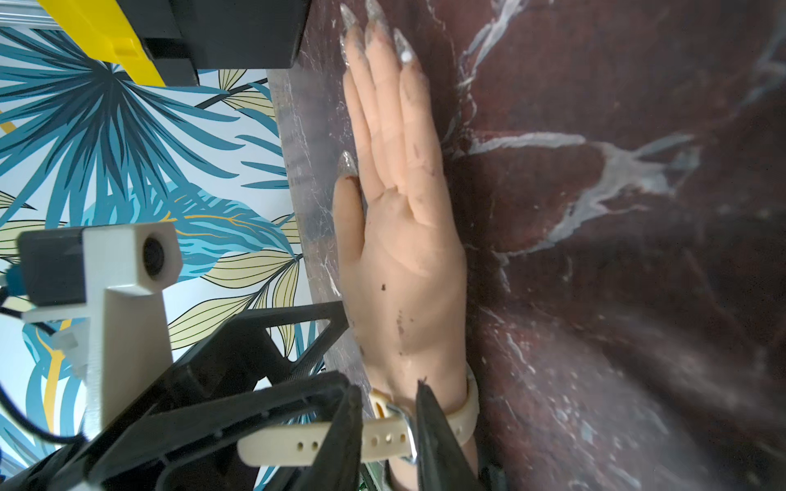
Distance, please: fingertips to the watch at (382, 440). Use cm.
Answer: 3.0 cm
